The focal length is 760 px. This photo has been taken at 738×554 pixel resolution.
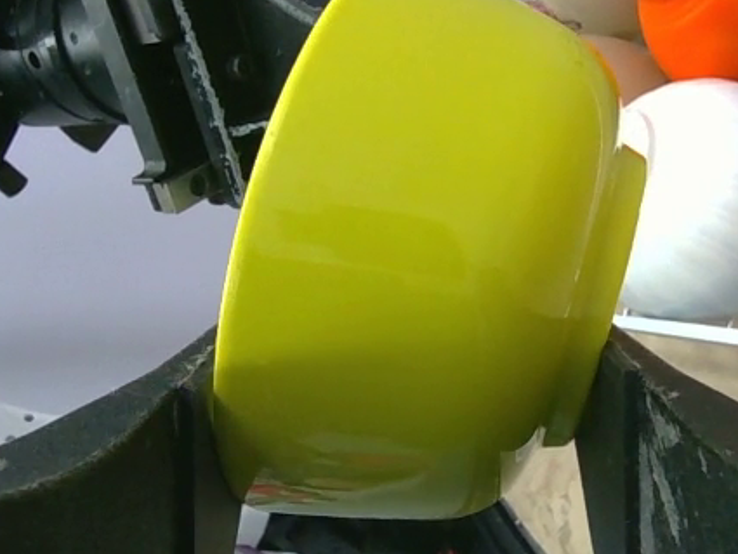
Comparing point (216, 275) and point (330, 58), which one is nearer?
point (330, 58)

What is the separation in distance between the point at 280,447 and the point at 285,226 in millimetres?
33

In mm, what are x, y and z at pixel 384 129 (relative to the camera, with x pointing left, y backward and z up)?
(-2, -103, 20)

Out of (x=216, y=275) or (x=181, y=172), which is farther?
(x=216, y=275)

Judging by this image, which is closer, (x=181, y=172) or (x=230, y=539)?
(x=230, y=539)

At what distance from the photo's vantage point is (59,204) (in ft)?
2.325

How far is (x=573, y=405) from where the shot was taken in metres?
0.122

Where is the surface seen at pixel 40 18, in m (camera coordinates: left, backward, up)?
(0.099, -0.232, 0.079)

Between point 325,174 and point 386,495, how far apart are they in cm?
5.2

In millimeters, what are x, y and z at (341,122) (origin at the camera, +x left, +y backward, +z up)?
(4, -103, 21)

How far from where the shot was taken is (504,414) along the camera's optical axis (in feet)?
0.367

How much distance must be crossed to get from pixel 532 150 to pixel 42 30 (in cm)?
18.6

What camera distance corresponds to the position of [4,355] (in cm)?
73.9

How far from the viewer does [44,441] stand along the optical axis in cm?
8.8

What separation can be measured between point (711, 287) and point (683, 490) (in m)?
0.247

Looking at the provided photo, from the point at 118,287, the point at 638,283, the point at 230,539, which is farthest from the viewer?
the point at 118,287

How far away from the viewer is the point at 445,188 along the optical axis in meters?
0.103

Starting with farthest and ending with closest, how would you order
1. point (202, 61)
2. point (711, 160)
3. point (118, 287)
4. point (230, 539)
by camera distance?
point (118, 287) → point (711, 160) → point (202, 61) → point (230, 539)

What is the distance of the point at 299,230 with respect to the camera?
0.334 ft

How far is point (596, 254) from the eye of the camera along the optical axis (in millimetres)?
115

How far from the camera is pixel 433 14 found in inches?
4.33

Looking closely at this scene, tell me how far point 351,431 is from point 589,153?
0.053 metres
